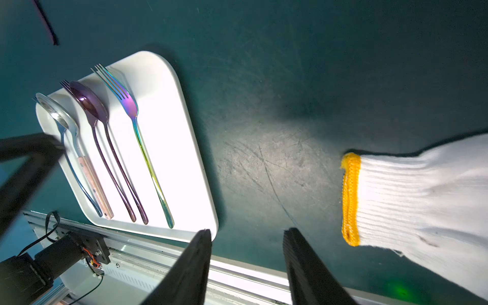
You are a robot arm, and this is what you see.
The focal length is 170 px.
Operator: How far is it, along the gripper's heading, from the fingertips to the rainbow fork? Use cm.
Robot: The rainbow fork is 14.4 cm ahead.
